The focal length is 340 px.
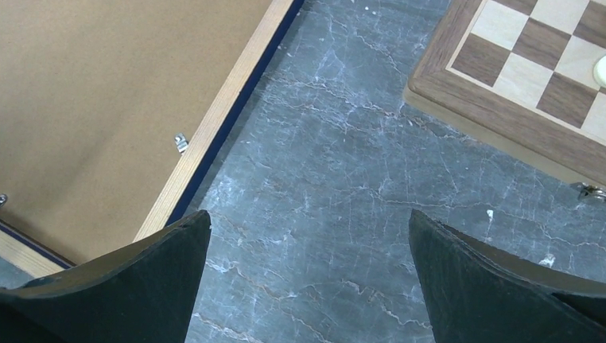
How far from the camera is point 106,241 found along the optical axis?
0.251m

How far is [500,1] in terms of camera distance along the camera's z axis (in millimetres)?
241

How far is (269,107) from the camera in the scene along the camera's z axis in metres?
0.268

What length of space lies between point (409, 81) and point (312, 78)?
0.247 ft

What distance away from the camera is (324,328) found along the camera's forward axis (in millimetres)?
232

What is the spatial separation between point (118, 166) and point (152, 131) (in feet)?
0.119

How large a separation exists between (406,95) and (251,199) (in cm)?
13.6

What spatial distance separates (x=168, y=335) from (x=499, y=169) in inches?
9.24

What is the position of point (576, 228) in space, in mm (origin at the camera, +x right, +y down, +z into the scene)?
(189, 39, 230)

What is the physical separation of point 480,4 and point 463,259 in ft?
0.728

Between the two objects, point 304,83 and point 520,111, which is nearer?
point 520,111

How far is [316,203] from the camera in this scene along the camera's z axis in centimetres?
25.0

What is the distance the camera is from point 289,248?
0.804 ft

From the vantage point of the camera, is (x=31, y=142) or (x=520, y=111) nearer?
(x=520, y=111)

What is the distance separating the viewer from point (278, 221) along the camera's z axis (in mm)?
250

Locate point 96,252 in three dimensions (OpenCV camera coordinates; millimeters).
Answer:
(-150, 59, 251)

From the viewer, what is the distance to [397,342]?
226 mm

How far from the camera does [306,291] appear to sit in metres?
0.238

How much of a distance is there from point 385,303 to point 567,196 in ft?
0.488

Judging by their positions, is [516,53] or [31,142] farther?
[31,142]

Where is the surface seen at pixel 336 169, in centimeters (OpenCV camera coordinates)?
(2.5, -0.1, 25.3)
